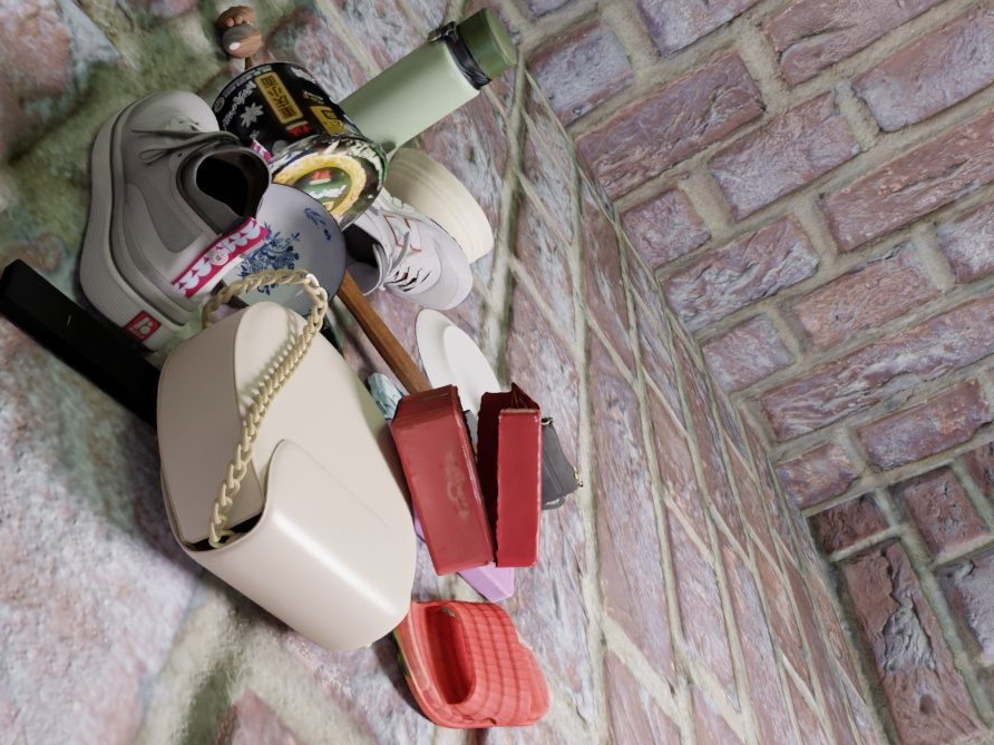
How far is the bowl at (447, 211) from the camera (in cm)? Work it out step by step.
Opposite edges: (392, 157), (493, 247)
Actual span parallel to the image plane ≈ 14.9 cm
Span in pixels = sqrt((493 - 392)^2 + (247 - 157)^2) = 135 px
Focal length ≈ 1020 px
Distance from the camera = focal length * actual span / span in pixels = 1020 * 14.9 / 135 = 112.6 cm
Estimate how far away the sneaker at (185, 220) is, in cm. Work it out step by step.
Opposite edges: (163, 90), (163, 349)
Actual span parallel to the image plane ≈ 18.0 cm
Span in pixels = 349 - 90 = 259 px
Distance from the camera = focal length * actual span / span in pixels = 1020 * 18.0 / 259 = 70.9 cm
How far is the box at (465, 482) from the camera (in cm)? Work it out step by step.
Opposite edges: (446, 385), (446, 575)
Actual span parallel to the image plane ≈ 14.8 cm
Span in pixels = 575 - 385 = 190 px
Distance from the camera = focal length * actual span / span in pixels = 1020 * 14.8 / 190 = 79.5 cm
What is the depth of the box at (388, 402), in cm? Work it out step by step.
Opposite edges: (366, 380), (505, 600)
Actual span parallel to the image plane ≈ 24.3 cm
Span in pixels = sqrt((505 - 366)^2 + (600 - 380)^2) = 260 px
Distance from the camera = focal length * actual span / span in pixels = 1020 * 24.3 / 260 = 95.3 cm
